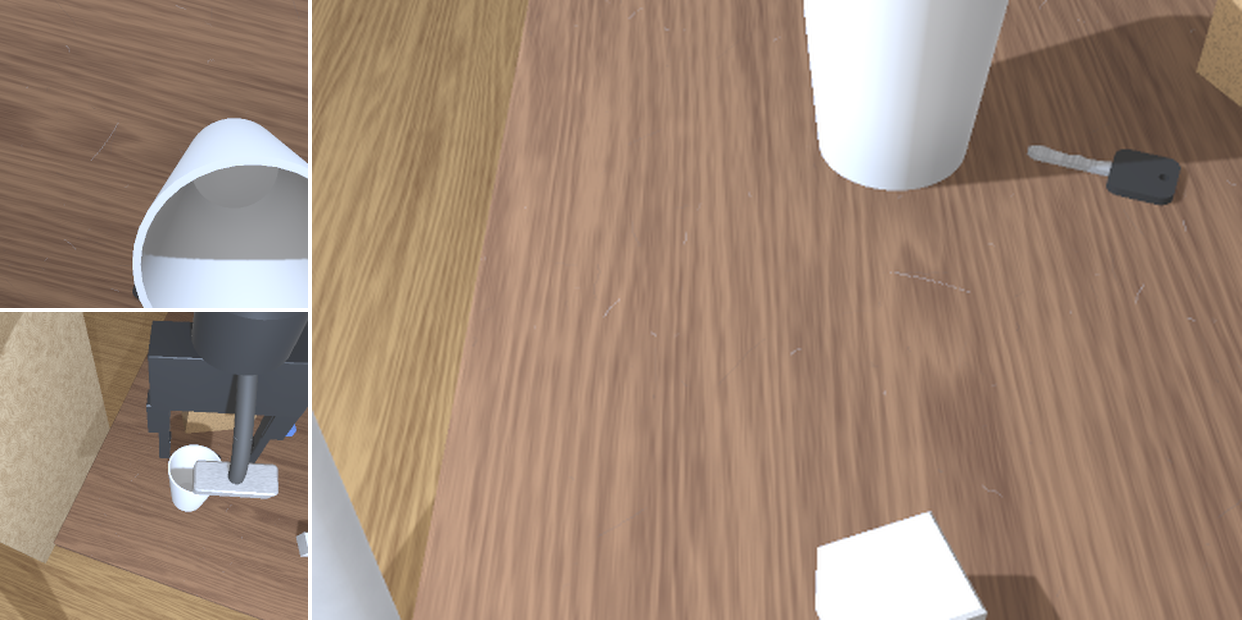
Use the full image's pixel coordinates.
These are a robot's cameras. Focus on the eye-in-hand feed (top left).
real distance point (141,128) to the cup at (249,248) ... 93 mm
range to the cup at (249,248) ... 226 mm
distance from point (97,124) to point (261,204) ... 108 mm
